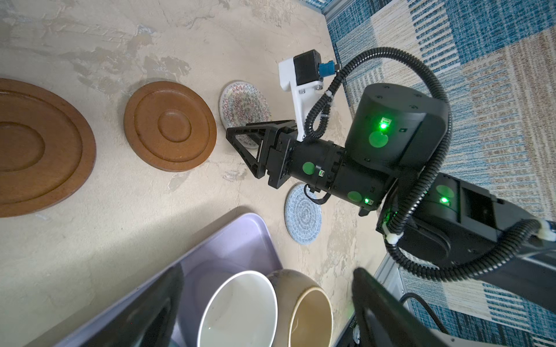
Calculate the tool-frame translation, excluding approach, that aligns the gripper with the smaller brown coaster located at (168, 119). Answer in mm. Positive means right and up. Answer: (-121, 27)
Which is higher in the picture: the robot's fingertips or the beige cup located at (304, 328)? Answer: The robot's fingertips
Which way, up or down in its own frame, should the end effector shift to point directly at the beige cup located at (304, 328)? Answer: down
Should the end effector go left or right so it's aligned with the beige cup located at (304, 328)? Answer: right
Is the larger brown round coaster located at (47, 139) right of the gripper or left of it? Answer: left
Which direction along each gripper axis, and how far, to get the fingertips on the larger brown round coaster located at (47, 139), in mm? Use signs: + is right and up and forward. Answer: (-197, 30, 109)
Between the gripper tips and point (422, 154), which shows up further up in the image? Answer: Point (422, 154)
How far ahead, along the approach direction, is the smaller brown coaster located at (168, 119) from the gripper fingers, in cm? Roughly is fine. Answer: 19
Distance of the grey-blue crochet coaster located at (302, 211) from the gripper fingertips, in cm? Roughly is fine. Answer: 29
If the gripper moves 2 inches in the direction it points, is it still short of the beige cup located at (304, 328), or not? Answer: Yes
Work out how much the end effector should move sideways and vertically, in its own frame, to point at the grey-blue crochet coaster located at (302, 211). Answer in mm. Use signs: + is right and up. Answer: (72, -154)
